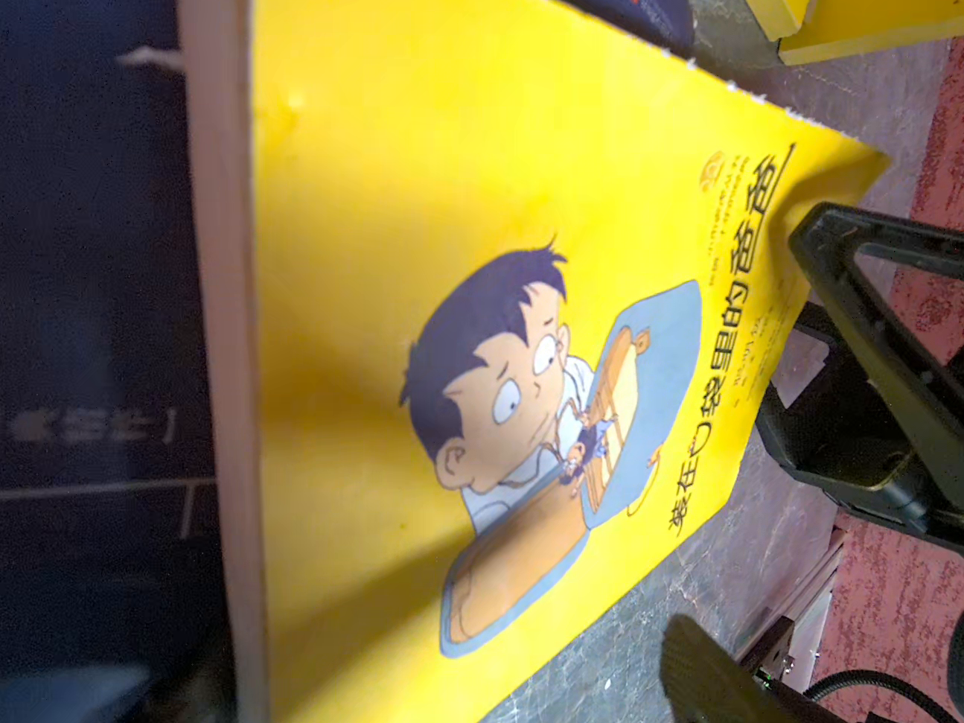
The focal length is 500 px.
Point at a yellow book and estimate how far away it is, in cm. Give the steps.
Pixel: (500, 211)
Edges: (238, 679), (557, 3)
Size in the image = √((557 - 238)² + (679 - 3)²) = 747 px
Actual size ≈ 11.5 cm
Depth = focal length · actual size / size in the image = 500 · 11.5 / 747 = 7.7 cm
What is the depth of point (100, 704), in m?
0.08
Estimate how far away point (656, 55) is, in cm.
9.4
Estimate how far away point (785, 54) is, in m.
0.22
